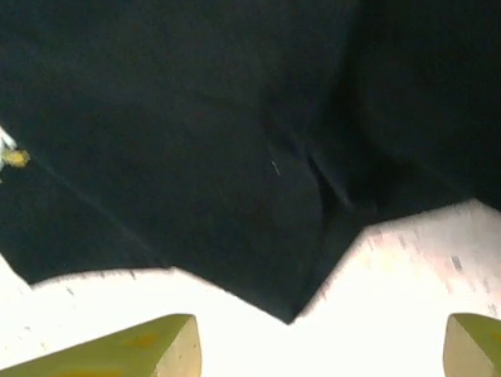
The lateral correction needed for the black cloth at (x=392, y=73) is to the right.
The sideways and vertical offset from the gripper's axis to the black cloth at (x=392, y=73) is 0.022 m to the right and 0.028 m up.
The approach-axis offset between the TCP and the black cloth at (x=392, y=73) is 0.076 m.
